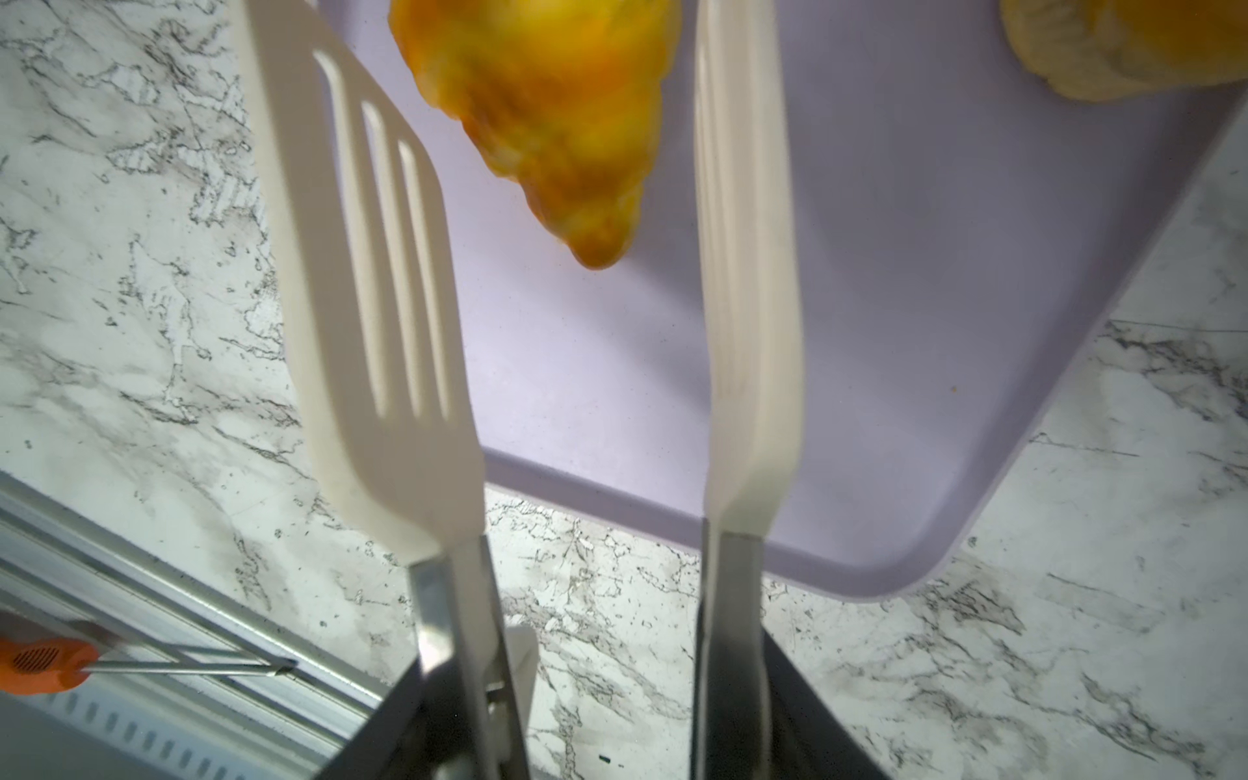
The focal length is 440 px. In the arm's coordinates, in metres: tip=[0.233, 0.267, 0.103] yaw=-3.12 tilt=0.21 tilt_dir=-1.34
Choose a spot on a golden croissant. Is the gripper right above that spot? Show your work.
Golden croissant: pixel (548, 74)
Spot straight below the gripper: (610, 446)
Offset right in the picture ≈ -0.015 m
Offset up in the picture ≈ 0.110 m
Picture right, in the arm's axes = (cos(yaw), sin(yaw)) = (cos(-3.12), sin(-3.12)) = (-1.000, -0.022)
Picture up, in the arm's axes = (-sin(yaw), cos(yaw)) = (0.022, -1.000)
Move = offset right * picture right + offset up * picture up = -0.015 * (-1.000, -0.022) + 0.110 * (0.022, -1.000) = (0.017, -0.110) m
Goal = tip + move = (0.233, 0.267) + (0.017, -0.110) = (0.250, 0.157) m
Distance to move = sqrt(0.017^2 + (-0.110)^2) = 0.111 m
Lined up (within 0.02 m)? 0.111 >= 0.02, so no
